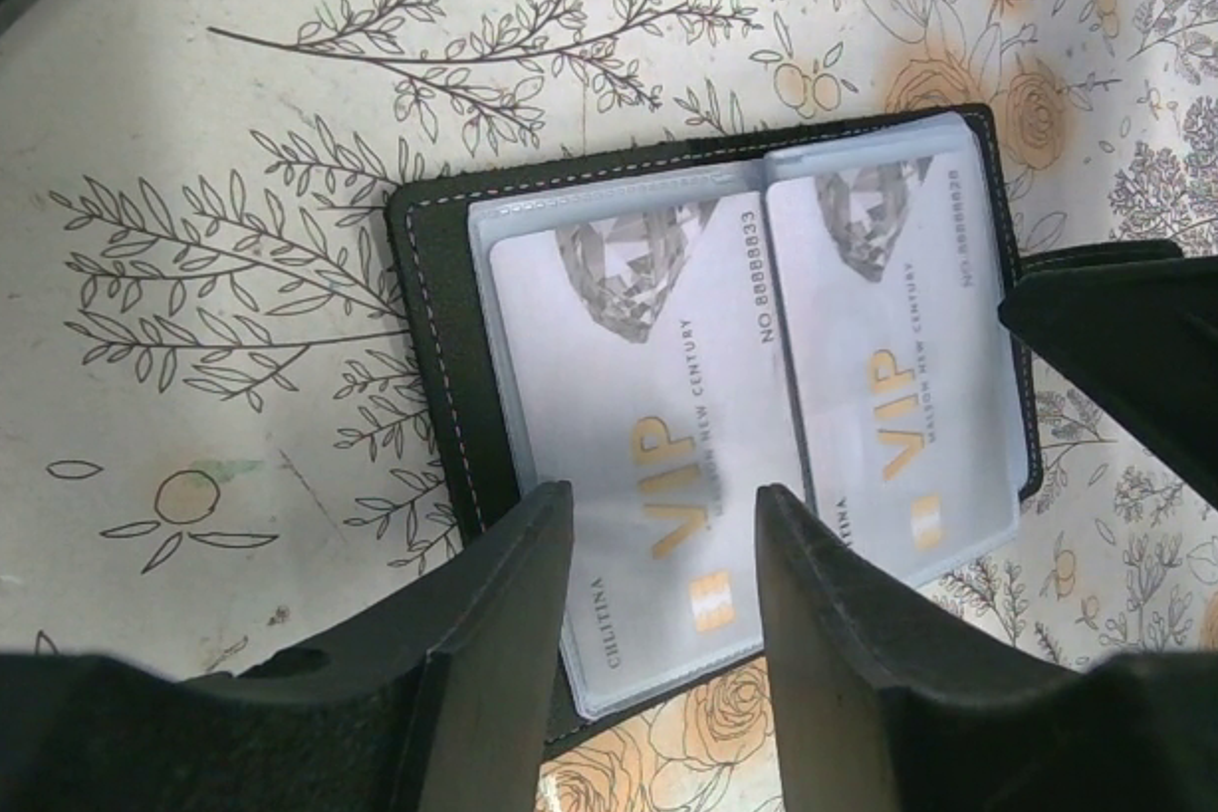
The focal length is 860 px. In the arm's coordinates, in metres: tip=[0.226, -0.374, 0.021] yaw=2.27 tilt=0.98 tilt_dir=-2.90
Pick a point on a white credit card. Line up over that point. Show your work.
White credit card: pixel (645, 376)
Spot straight below the gripper: (639, 495)
Offset right in the picture ≈ 0.001 m
Offset up in the picture ≈ 0.021 m
Picture right, in the arm's axes = (cos(yaw), sin(yaw)) = (cos(2.27), sin(2.27)) = (-0.644, 0.765)
Picture up, in the arm's axes = (-sin(yaw), cos(yaw)) = (-0.765, -0.644)
Move = offset right × picture right + offset up × picture up = 0.001 × (-0.644, 0.765) + 0.021 × (-0.765, -0.644) = (-0.017, -0.013) m
Target = tip + move = (0.226, -0.374) + (-0.017, -0.013) = (0.209, -0.387) m
Distance to move = √((-0.017)² + (-0.013)²) = 0.021 m
Lined up before the move (within 0.02 m)? 0.021 ≥ 0.02, so no
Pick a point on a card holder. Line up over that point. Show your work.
Card holder: pixel (429, 205)
Spot straight below the gripper: (639, 495)
Offset right in the picture ≈ -0.037 m
Offset up in the picture ≈ 0.049 m
Picture right, in the arm's axes = (cos(yaw), sin(yaw)) = (cos(2.27), sin(2.27)) = (-0.644, 0.765)
Picture up, in the arm's axes = (-sin(yaw), cos(yaw)) = (-0.765, -0.644)
Move = offset right × picture right + offset up × picture up = -0.037 × (-0.644, 0.765) + 0.049 × (-0.765, -0.644) = (-0.014, -0.060) m
Target = tip + move = (0.226, -0.374) + (-0.014, -0.060) = (0.212, -0.434) m
Distance to move = √((-0.014)² + (-0.060)²) = 0.062 m
Lined up before the move (within 0.02 m)? 0.062 ≥ 0.02, so no
